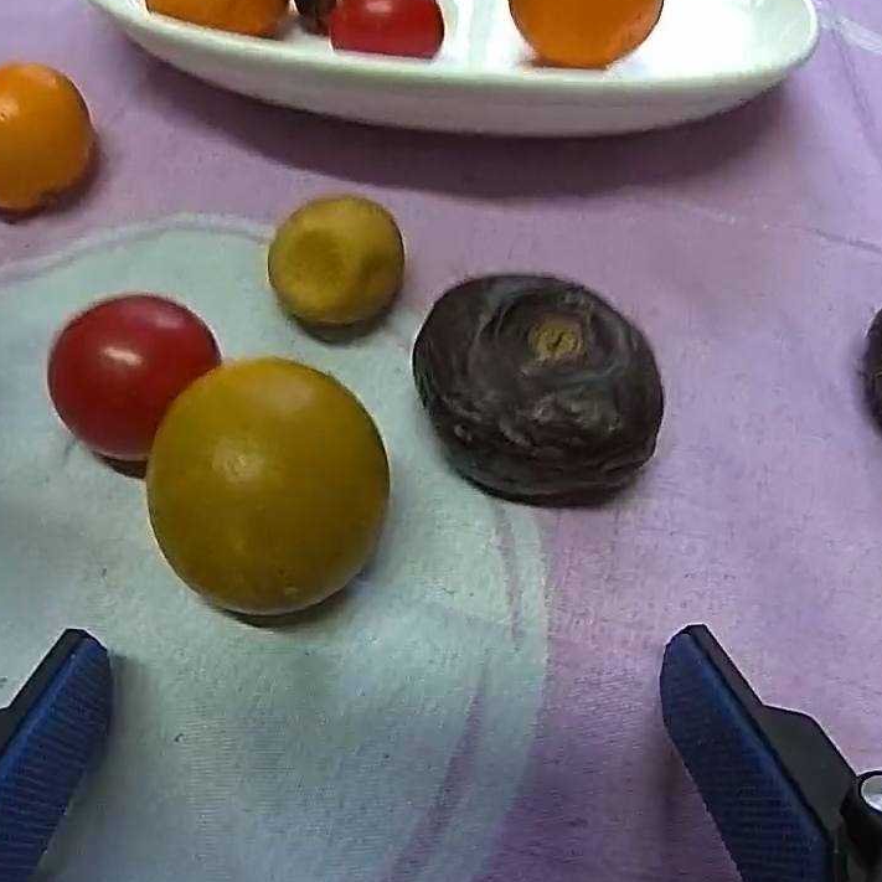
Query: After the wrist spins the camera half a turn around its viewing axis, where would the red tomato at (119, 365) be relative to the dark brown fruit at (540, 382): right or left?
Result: right
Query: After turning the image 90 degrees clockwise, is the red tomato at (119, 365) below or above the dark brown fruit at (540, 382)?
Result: above
